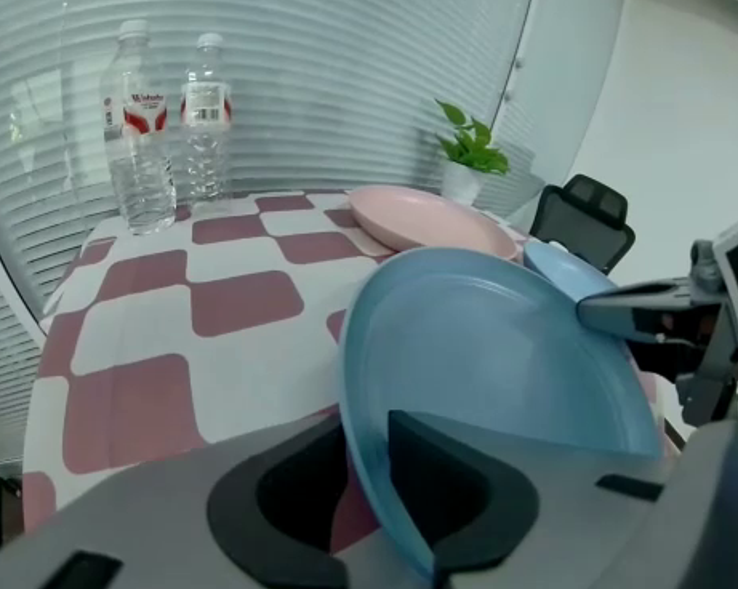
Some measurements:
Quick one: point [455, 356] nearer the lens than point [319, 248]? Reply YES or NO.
YES
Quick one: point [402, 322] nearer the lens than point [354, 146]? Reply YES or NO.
YES
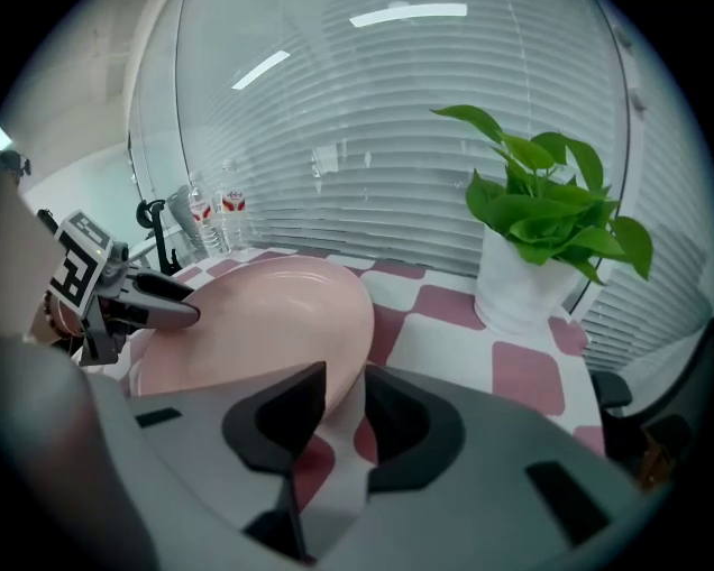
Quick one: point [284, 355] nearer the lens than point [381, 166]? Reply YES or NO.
YES
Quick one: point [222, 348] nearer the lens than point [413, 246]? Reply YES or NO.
YES
